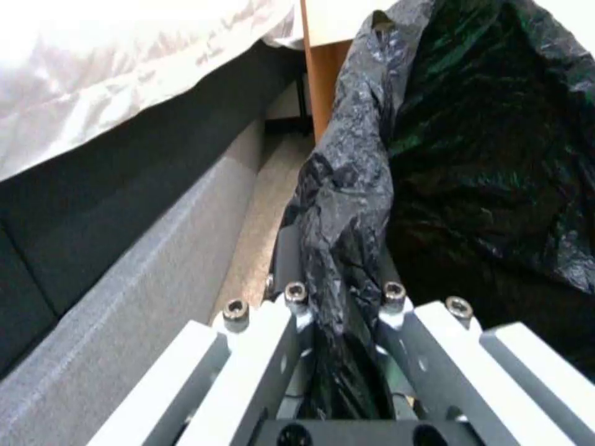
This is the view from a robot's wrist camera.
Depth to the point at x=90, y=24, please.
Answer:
Around 286 millimetres.
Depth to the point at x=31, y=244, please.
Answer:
Around 298 millimetres.
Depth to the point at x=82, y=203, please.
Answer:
Around 343 millimetres.
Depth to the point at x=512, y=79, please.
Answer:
Around 172 millimetres.
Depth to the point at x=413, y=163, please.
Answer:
Around 204 millimetres.
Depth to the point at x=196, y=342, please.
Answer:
Around 82 millimetres.
